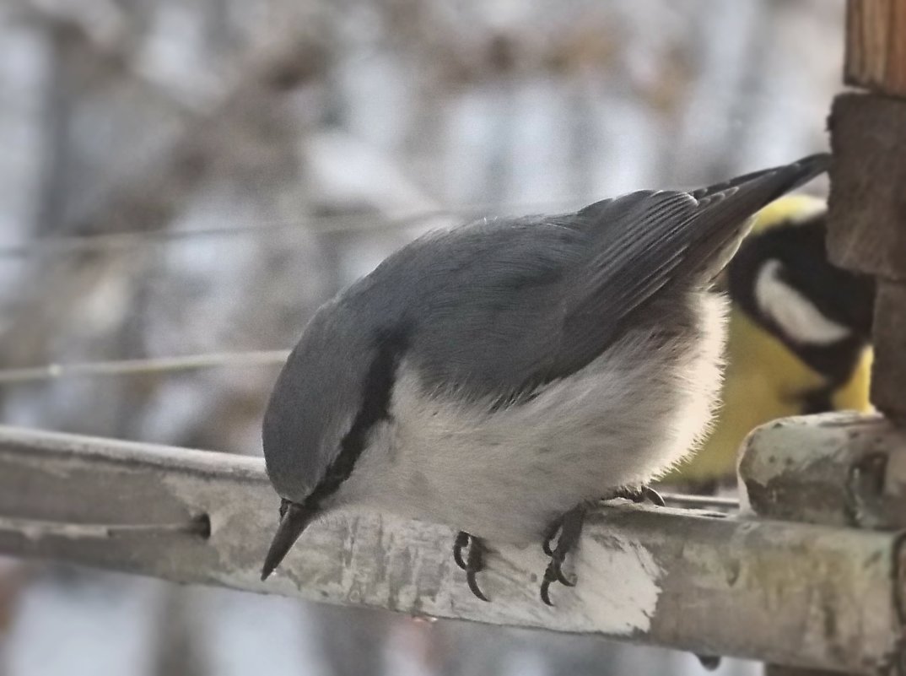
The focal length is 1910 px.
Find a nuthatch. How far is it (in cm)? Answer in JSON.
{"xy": [515, 371], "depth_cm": 34.7}
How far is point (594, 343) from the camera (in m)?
0.356
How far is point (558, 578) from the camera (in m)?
0.331
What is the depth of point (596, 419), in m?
0.346
